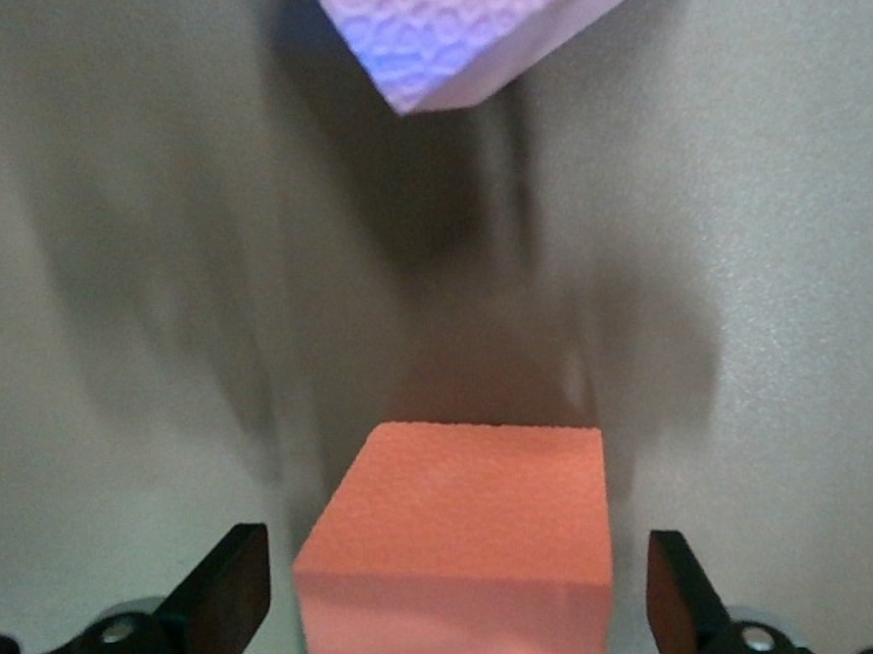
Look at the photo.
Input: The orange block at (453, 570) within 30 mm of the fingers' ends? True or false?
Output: False
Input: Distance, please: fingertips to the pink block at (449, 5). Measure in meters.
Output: About 0.13 m
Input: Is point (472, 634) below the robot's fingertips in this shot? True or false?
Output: True
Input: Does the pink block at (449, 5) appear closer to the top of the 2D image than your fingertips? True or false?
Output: True
